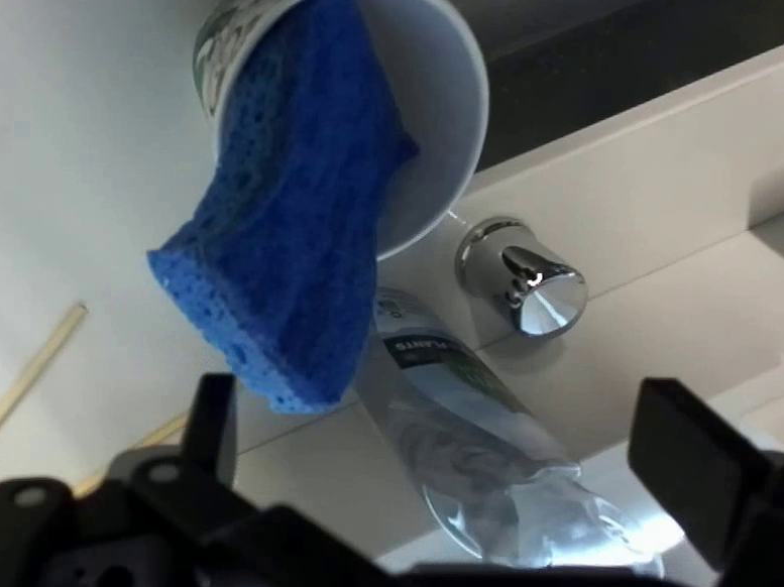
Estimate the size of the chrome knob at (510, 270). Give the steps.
Real size ≈ 7.1 cm
Endpoints: (468, 233), (571, 325)
Size in the image = sqrt((571 - 468)^2 + (325 - 233)^2) = 138 px
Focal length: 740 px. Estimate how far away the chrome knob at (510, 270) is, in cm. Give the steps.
Distance from the camera = focal length * real size / size in the image = 740 * 7.1 / 138 = 38.1 cm
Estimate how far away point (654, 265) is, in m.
0.441
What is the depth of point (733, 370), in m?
0.373
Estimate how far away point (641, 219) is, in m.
0.421
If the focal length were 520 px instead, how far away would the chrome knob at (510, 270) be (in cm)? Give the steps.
Distance from the camera = focal length * real size / size in the image = 520 * 7.1 / 138 = 26.8 cm
